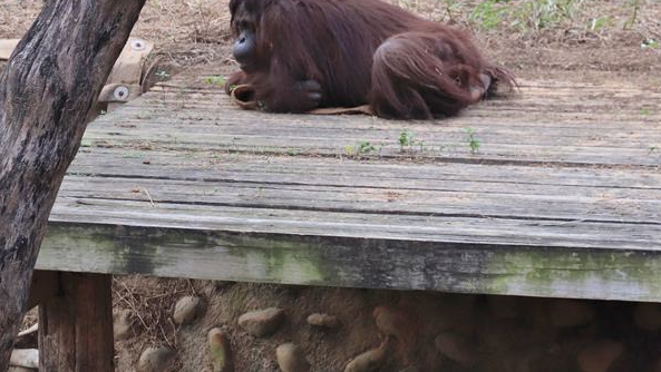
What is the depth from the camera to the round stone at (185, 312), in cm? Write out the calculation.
Opposite edges: (172, 309), (202, 309)
Real size parallel to the image plane ≈ 9.2 cm
Apparent size = 202 - 172 = 30 px
Focal length ≈ 2710 px
Distance from the camera = focal length × real size / apparent size = 2710 × 9.2 / 30 = 831.1 cm
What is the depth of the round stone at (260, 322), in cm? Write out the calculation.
Opposite edges: (237, 324), (285, 316)
Real size parallel to the image plane ≈ 14.3 cm
Apparent size = √((285 - 237)² + (324 - 316)²) = 49 px
Distance from the camera = focal length × real size / apparent size = 2710 × 14.3 / 49 = 790.9 cm
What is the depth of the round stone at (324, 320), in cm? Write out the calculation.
Opposite edges: (306, 319), (338, 321)
Real size parallel to the image plane ≈ 9.5 cm
Apparent size = √((338 - 306)² + (321 - 319)²) = 32 px
Distance from the camera = focal length × real size / apparent size = 2710 × 9.5 / 32 = 804.5 cm
